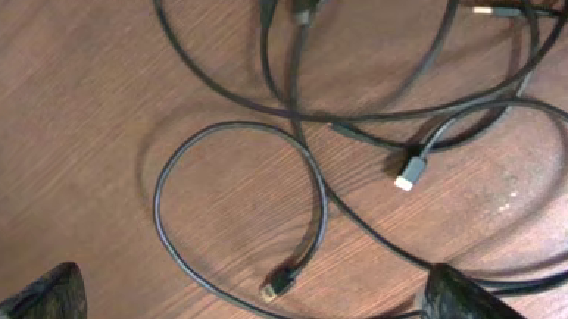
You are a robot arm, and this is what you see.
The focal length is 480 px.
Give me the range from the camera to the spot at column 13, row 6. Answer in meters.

0.431 m

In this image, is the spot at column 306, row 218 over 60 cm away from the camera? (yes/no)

no

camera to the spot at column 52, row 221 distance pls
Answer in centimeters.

45.2 cm

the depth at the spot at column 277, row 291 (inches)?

16.1 in

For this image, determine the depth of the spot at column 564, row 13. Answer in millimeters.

343 mm

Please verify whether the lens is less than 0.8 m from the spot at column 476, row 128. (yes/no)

yes

